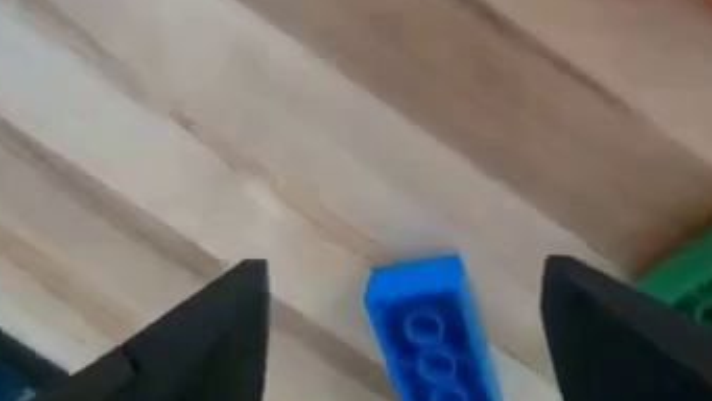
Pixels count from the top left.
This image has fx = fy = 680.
How distant is the spot at pixel (631, 120) from the blue block at (435, 349)? Use a full sentence.

The spot at pixel (631, 120) lies at a distance from the blue block at (435, 349) of about 3.8 inches.

Are the camera and the blue block at (435, 349) less than 20 inches apart? Write 1 for yes and 0 for no.

1

More than 20 inches between the camera and the spot at pixel (483, 314)? Write 1 for yes and 0 for no.

0

Guess how far the spot at pixel (631, 120) is from the lens. Use a full sentence.

In camera coordinates, the spot at pixel (631, 120) has a depth of 8.1 inches.

Estimate how far the spot at pixel (500, 285) lies from the spot at pixel (679, 372) in the physical scene. Reply in plain English.

Straight-line distance, the spot at pixel (679, 372) to the spot at pixel (500, 285): 6.7 inches.

delta depth the spot at pixel (500, 285) vs the spot at pixel (671, 99)? Use a full sentence.

Compared with the spot at pixel (671, 99), the spot at pixel (500, 285) is farther from the lens by 1.5 inches.

Looking at this photo, would you say the spot at pixel (637, 364) is nearer to the camera than the spot at pixel (533, 107)? Write 1 for yes and 0 for no.

1

